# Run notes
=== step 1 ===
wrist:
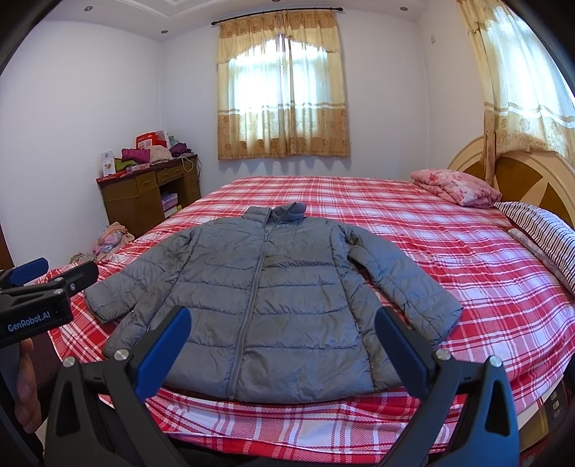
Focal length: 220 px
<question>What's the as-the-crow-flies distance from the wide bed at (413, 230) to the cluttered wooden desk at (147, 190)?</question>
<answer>About 6.5 ft</answer>
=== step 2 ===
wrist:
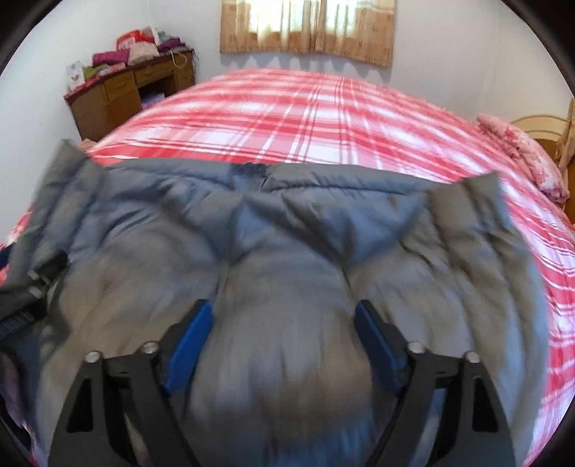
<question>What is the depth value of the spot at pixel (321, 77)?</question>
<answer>About 2.4 ft</answer>
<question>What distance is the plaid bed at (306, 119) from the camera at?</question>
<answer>About 1.2 ft</answer>
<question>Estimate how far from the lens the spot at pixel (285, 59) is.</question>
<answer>About 4.6 ft</answer>
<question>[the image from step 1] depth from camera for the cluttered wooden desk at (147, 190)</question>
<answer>About 5.5 ft</answer>
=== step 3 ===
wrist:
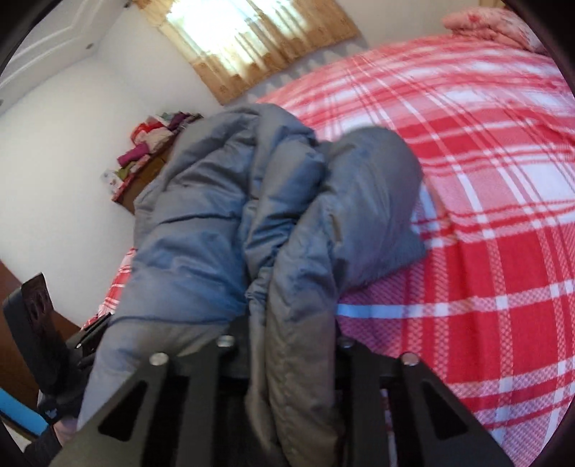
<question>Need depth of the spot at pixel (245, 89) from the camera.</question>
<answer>About 5.4 ft</answer>
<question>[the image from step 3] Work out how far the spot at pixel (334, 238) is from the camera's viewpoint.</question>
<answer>About 0.3 ft</answer>
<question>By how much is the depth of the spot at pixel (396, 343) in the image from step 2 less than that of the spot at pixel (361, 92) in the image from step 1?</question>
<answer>5.7 ft</answer>
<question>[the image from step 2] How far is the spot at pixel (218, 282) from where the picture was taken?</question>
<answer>About 0.4 ft</answer>
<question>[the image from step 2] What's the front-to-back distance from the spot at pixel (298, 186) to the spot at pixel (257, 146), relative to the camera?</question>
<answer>About 0.4 ft</answer>
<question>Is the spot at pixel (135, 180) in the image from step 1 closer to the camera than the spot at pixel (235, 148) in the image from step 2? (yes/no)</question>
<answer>No</answer>
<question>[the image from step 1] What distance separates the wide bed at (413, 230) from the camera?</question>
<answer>About 2.1 ft</answer>
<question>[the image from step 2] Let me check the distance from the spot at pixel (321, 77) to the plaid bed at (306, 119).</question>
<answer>About 2.1 ft</answer>
